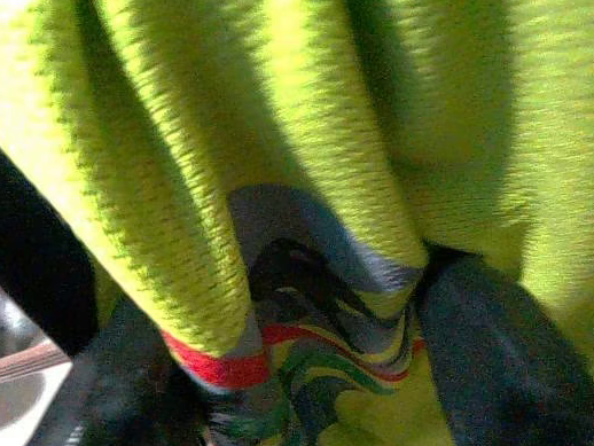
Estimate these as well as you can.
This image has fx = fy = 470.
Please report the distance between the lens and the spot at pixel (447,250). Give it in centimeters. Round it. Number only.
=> 8
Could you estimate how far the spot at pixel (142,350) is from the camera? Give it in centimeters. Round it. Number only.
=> 6
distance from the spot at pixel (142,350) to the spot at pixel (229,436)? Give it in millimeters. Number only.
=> 29
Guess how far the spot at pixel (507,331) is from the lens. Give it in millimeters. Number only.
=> 65
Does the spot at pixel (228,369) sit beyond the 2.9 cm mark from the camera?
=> Yes.
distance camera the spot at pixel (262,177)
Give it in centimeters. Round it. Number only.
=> 6
